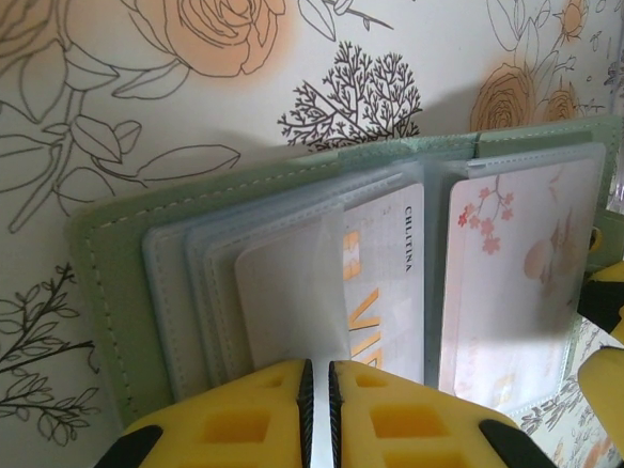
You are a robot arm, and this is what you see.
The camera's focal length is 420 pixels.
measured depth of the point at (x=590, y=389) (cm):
11.7
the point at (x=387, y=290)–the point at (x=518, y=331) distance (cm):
5.9
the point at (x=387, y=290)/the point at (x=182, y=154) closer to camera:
point at (x=182, y=154)
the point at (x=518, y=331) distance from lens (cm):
13.5
